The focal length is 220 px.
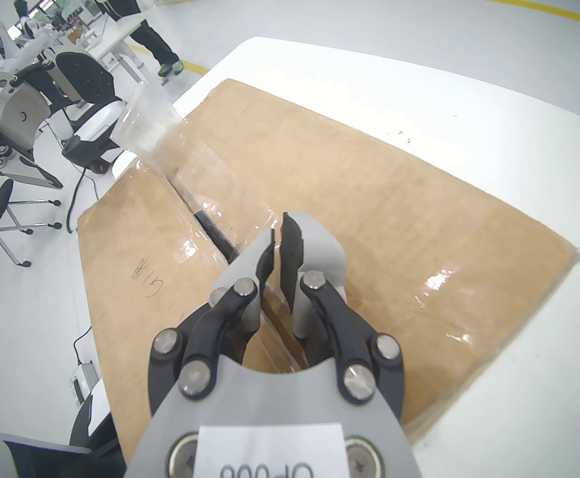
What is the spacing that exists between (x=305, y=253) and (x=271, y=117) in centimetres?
13.6

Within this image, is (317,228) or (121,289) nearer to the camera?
(317,228)

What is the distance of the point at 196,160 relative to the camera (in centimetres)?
19.3

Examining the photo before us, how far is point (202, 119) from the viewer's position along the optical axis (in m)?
0.22

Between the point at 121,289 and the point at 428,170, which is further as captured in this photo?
the point at 121,289

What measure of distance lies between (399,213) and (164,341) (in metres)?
0.11

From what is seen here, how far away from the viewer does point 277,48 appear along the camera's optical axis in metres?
0.55

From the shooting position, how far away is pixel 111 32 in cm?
150.3

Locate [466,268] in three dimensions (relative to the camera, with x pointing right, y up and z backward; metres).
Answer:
(0.079, -0.015, -0.088)

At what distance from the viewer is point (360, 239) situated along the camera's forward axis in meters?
0.11

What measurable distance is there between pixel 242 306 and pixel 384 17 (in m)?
2.23

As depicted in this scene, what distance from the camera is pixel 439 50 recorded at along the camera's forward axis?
1.14 meters

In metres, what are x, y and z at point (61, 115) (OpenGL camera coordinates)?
(-1.588, 0.846, -1.439)

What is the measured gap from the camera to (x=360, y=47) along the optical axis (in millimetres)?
1388

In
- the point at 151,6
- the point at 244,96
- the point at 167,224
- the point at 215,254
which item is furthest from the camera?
the point at 151,6

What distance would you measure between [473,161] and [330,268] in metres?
0.30

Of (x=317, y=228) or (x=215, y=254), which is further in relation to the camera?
(x=215, y=254)

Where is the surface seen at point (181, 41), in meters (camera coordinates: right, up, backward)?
(-1.298, 2.472, -2.649)

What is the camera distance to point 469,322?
0.08 metres

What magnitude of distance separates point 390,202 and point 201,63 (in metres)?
2.77

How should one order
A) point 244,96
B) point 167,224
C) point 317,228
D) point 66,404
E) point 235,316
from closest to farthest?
point 235,316 < point 317,228 < point 167,224 < point 244,96 < point 66,404

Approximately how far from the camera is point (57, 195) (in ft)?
6.35

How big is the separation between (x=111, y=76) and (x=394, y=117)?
0.37 metres
